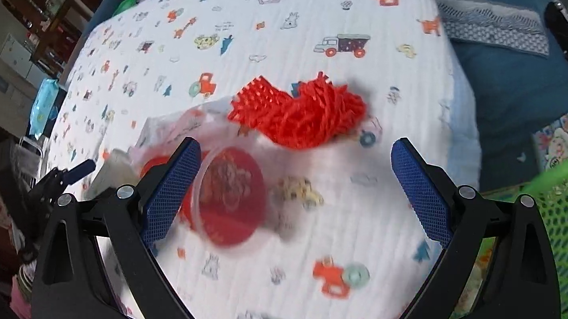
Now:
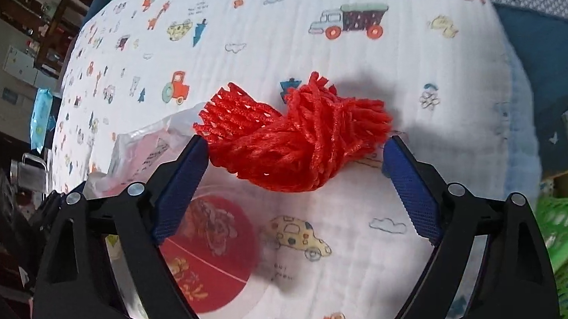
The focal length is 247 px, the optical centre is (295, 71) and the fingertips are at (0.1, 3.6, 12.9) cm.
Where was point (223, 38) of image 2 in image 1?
[247, 51]
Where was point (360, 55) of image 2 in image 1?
[348, 67]
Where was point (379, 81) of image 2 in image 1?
[360, 84]
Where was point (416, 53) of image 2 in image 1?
[386, 67]
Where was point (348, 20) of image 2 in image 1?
[342, 44]
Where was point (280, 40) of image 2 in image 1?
[292, 55]
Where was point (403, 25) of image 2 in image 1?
[379, 49]
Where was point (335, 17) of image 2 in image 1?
[333, 42]
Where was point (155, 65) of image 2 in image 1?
[182, 67]
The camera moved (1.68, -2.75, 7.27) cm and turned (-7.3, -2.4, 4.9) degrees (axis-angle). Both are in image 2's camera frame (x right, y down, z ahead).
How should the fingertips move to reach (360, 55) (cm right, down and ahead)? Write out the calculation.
Same point in image 1: (348, 67)
Lens distortion: small
Corrected for the turn = (348, 67) rotated by (7.3, 2.4, -4.9) degrees = (358, 30)
Parallax in y = 30 - 55 = -25 px
Pixels from centre = 30 - 71 = -41 px
Depth = (focal length * move down - pixels from centre * move ahead) / parallax = (247 * (-2.75) - (-41) * 7.27) / (-25) = (-679.25 - (-298.07)) / (-25) = -381.18 / (-25) = 15.2 cm
Right of the camera = (x - centre x) * depth / focal length = (360 - 295) * 15.2 / 247 = 4.0 cm
Down from the camera = (y - centre y) * depth / focal length = (55 - 71) * 15.2 / 247 = -1.0 cm
Offset = (right, down, depth) - fingertips = (4.0, -1.0, 15.2) - (0.1, 3.6, 12.9) = (3.9, -4.6, 2.3) cm
Between the fingers? no
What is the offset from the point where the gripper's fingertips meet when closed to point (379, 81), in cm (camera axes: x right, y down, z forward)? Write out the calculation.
Same point in image 1: (360, 84)
Lens distortion: small
Corrected for the turn = (360, 84) rotated by (7.3, 2.4, -4.9) degrees = (371, 46)
Parallax in y = 46 - 81 = -35 px
Pixels from centre = 46 - 71 = -25 px
Depth = (focal length * move down - pixels from centre * move ahead) / parallax = (247 * (-2.75) - (-25) * 7.27) / (-35) = (-679.25 - (-181.75)) / (-35) = -497.5 / (-35) = 14.2 cm
Right of the camera: about 5.0 cm
Down from the camera: about 0.6 cm
Offset = (right, down, depth) - fingertips = (5.0, 0.6, 14.2) - (0.1, 3.6, 12.9) = (4.9, -3.0, 1.3) cm
Between the fingers? no
